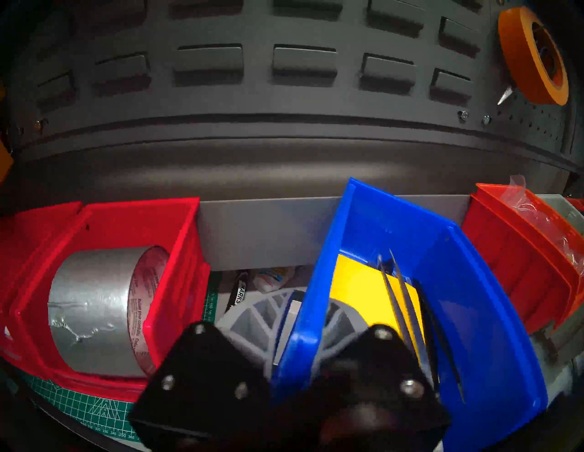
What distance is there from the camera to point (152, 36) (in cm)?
13.1

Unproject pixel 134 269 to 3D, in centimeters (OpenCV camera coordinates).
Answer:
(-7.9, 2.1, 10.3)

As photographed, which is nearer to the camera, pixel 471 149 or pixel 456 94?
pixel 456 94

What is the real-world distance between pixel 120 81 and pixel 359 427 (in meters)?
0.24

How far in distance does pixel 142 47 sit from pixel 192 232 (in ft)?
0.49

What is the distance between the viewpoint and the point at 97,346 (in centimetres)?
8.6

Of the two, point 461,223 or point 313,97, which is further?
point 461,223

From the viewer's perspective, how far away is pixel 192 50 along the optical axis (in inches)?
5.57

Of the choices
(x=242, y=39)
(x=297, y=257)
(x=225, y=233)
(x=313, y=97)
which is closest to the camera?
(x=242, y=39)

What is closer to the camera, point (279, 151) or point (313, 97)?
point (313, 97)

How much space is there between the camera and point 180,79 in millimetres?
154

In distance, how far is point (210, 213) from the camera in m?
0.19

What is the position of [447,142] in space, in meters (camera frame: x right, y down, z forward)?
(0.169, -0.092, 0.219)

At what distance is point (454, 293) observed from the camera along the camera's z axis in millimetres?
148

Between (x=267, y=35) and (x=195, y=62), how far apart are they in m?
0.06

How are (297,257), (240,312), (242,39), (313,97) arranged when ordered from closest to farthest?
(240,312) → (242,39) → (313,97) → (297,257)

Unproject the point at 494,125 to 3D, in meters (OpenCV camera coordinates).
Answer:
(0.234, -0.117, 0.209)

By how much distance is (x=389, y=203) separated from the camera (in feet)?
0.63

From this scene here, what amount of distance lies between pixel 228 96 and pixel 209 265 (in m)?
0.16

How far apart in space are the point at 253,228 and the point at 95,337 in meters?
0.14

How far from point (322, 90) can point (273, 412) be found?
0.20 meters

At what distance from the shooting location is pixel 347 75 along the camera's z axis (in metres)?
0.17

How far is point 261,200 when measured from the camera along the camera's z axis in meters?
0.19
